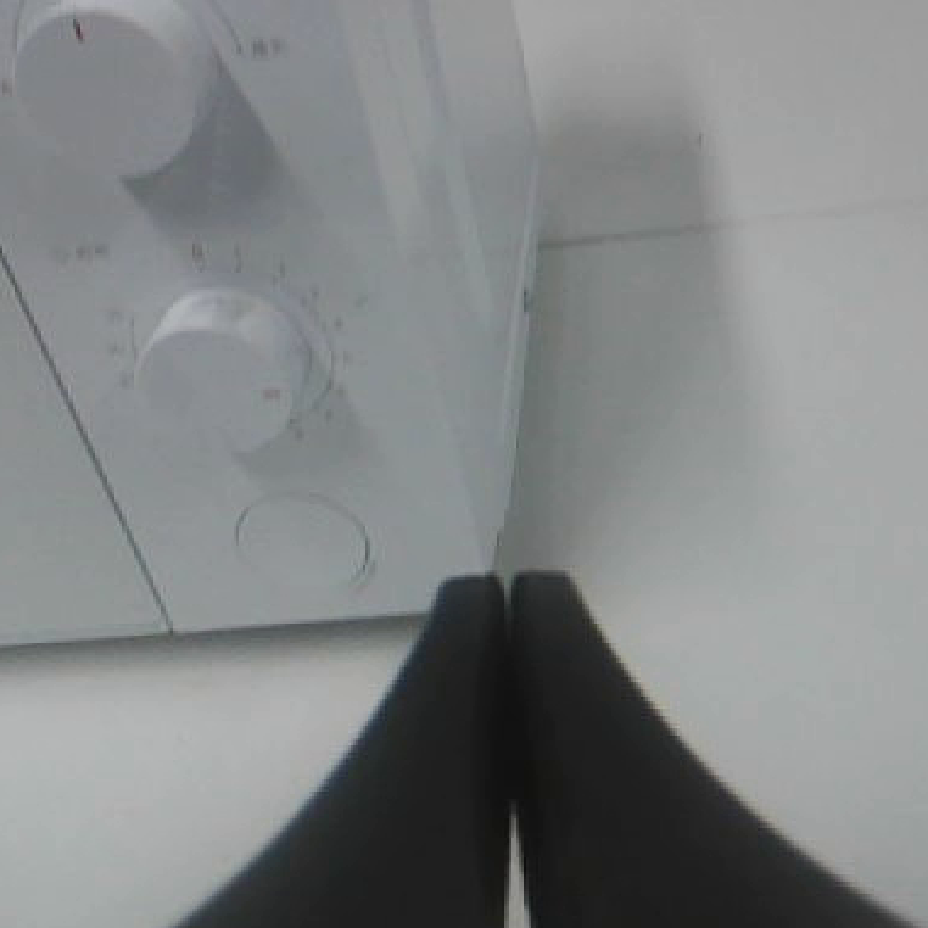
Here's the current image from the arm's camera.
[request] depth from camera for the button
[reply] Estimated at 32.4 cm.
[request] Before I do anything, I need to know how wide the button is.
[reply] It's about 3.5 cm across.
